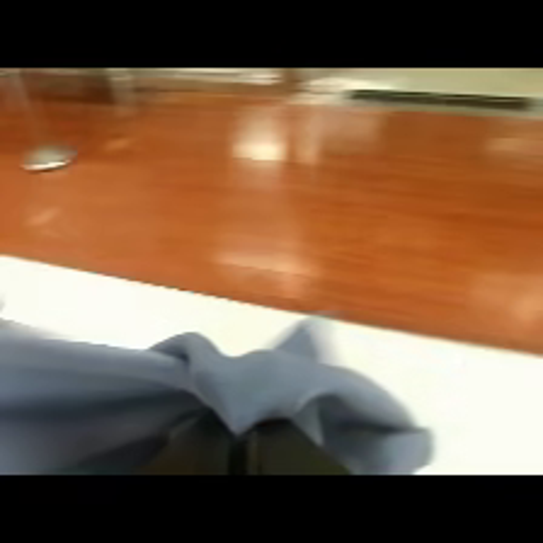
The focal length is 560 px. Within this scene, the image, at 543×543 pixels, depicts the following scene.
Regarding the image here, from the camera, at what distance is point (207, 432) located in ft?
0.52

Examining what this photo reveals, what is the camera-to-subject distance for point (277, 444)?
0.489 ft
